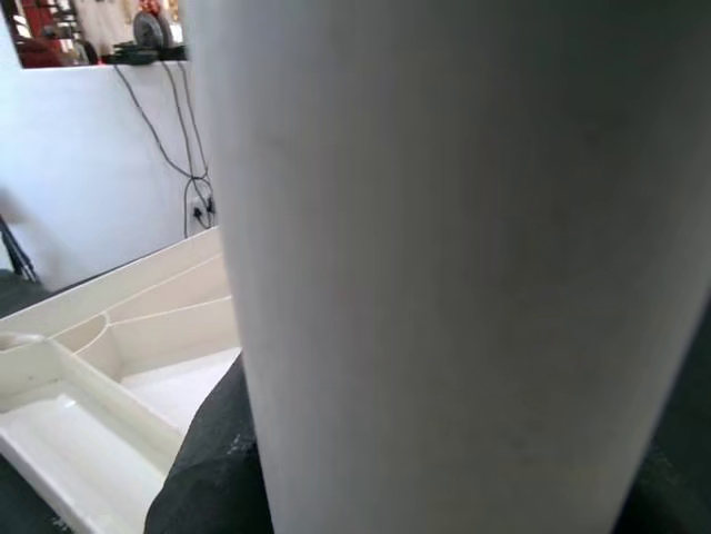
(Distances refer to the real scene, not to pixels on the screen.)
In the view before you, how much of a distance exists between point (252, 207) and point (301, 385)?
0.024 metres

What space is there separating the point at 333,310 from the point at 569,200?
0.029 metres

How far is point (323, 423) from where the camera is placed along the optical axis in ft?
0.200

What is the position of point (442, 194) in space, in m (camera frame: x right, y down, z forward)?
(0.010, -0.007, 0.049)

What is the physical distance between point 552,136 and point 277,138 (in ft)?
0.098

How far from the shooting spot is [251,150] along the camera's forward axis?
5.3cm

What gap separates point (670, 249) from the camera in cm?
5.2

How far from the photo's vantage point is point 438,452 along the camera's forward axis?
61mm

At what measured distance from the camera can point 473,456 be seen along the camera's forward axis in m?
0.060

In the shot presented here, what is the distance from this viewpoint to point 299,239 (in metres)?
0.053

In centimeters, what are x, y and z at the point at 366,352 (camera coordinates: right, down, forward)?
(0.2, 1.2, 5.6)

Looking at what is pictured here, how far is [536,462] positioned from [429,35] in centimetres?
5.5

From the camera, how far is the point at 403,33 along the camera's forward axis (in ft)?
0.150

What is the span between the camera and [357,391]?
0.058m

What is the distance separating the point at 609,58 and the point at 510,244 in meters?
0.021

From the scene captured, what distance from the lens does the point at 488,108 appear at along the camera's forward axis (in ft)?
0.152

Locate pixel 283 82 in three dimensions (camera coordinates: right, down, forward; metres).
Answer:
(-0.008, -0.019, 0.049)
